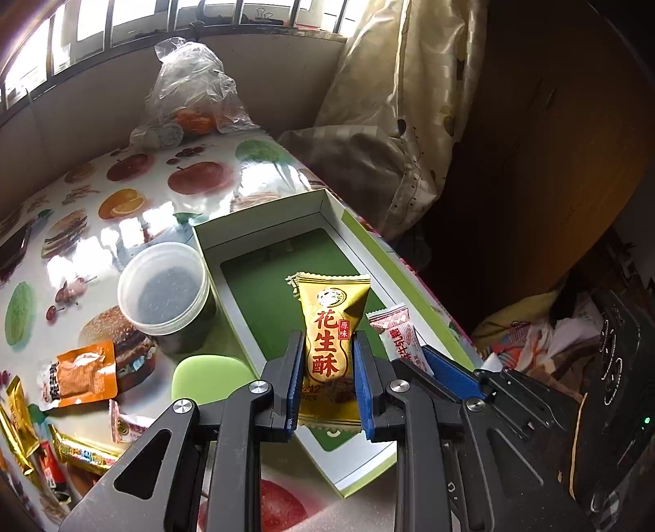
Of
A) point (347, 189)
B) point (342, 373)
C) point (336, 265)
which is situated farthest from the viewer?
point (347, 189)

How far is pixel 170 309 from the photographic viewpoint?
0.439ft

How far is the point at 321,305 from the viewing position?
0.398ft

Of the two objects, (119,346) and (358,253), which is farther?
(358,253)

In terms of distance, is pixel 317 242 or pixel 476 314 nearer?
pixel 317 242

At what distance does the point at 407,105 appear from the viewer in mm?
439

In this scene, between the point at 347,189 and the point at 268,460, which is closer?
the point at 268,460

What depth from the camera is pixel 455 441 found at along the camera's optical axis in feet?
0.20

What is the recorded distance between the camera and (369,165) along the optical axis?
1.784 ft

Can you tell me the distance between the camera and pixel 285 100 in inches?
20.64

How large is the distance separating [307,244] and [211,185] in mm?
159

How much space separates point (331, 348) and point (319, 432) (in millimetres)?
99

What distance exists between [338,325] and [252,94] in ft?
1.96

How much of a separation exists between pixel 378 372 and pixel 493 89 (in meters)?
0.80

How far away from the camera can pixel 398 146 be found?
53.1 centimetres

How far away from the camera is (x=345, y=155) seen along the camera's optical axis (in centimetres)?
53.5

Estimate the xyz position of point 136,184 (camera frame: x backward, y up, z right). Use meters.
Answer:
(-0.272, 0.132, -0.274)

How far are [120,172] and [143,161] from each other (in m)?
0.05

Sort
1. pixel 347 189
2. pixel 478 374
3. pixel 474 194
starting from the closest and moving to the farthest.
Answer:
pixel 478 374 → pixel 347 189 → pixel 474 194

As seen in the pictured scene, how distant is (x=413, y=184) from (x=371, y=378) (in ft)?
1.87

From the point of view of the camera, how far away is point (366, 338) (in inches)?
4.40

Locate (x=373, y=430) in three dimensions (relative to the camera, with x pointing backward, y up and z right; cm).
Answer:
(-6.6, -4.8, 1.5)

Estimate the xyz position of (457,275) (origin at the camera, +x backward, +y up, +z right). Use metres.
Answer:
(-0.860, 0.000, 0.495)
